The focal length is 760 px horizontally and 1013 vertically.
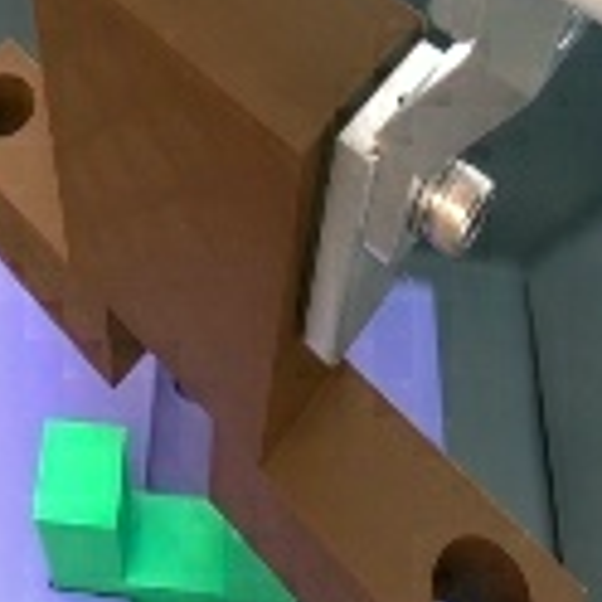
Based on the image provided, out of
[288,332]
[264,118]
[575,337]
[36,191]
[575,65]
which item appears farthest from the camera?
[575,337]

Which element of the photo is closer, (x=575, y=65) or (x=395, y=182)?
(x=395, y=182)

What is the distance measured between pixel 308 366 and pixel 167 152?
47 millimetres

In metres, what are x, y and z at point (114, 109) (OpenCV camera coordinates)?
(-0.033, -0.026, 0.132)

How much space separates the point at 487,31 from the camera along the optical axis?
10.0cm

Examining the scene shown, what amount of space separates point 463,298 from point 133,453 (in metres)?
0.22

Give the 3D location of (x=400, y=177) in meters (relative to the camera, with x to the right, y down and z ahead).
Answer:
(0.013, -0.013, 0.111)

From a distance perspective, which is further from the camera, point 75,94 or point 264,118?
point 75,94

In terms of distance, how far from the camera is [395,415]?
17.3cm

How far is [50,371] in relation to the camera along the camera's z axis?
336mm

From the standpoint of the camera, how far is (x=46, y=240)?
0.602 feet

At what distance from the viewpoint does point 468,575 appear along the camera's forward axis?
171 millimetres

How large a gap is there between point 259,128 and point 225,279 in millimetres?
30

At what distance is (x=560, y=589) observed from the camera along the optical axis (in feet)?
0.52

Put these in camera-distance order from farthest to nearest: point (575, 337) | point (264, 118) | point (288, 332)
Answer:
point (575, 337) → point (288, 332) → point (264, 118)

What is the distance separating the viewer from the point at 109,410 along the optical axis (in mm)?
333

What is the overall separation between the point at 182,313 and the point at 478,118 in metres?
0.07

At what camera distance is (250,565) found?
0.28 metres

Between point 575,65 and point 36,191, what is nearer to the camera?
point 36,191

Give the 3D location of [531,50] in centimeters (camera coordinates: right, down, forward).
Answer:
(2.7, -2.2, 9.7)

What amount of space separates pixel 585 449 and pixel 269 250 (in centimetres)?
32.3

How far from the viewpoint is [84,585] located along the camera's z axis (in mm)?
290
